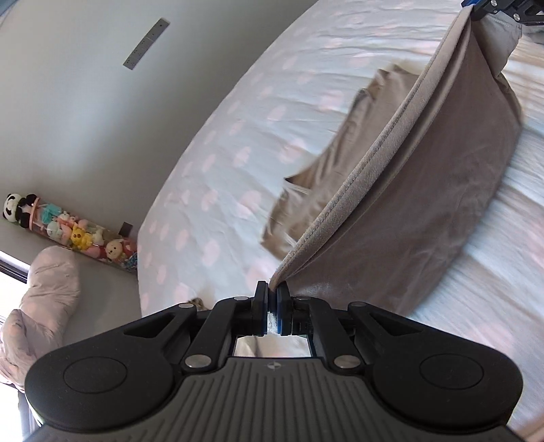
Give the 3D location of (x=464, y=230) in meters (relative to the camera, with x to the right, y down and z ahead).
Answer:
(0.213, 0.004, 0.223)

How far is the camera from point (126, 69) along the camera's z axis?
1.280 meters

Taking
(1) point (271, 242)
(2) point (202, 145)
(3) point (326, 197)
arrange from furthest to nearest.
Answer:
1. (2) point (202, 145)
2. (1) point (271, 242)
3. (3) point (326, 197)

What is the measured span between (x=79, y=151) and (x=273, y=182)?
5.678ft

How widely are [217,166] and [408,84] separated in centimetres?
56.7

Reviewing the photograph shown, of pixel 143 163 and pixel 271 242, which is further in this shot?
pixel 143 163

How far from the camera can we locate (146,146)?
5.357 ft

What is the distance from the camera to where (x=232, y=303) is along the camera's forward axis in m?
0.103

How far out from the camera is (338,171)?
1.308ft

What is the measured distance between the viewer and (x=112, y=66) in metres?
1.212

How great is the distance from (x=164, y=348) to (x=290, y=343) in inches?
12.60

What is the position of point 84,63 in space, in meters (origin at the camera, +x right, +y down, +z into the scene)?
(-1.301, -1.124, 1.094)

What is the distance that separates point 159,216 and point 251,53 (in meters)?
1.421

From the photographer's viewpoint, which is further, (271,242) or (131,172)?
(131,172)

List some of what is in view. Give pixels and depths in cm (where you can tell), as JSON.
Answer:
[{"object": "taupe garment", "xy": [424, 211]}, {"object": "cloud-print bedsheet", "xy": [237, 135], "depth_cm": 73.3}]

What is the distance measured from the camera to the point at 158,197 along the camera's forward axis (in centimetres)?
110.2

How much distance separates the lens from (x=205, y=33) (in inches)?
53.65

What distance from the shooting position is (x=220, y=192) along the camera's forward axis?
0.654 meters
